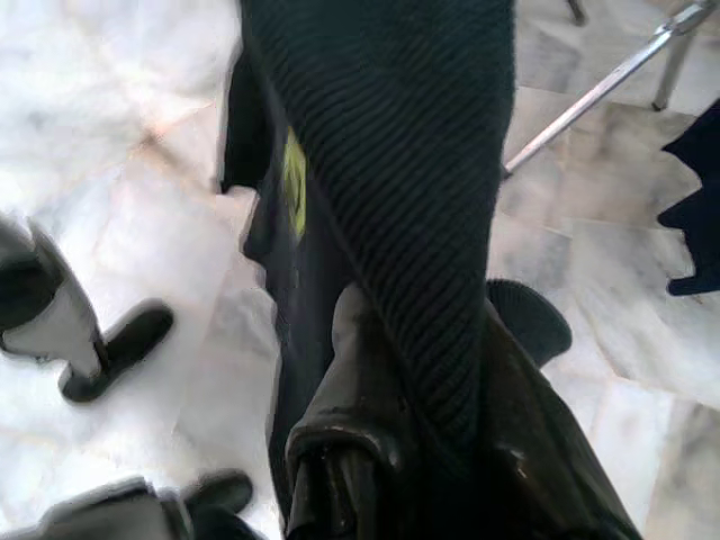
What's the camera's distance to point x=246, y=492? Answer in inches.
25.7 inches
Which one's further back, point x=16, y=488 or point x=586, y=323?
Point x=586, y=323
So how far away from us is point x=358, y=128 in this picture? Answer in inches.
2.6 inches
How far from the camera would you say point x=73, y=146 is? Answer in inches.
32.8 inches
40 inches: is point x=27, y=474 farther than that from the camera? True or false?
False
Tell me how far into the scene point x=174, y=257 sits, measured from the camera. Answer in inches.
30.7 inches
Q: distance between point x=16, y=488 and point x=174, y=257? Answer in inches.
15.6 inches
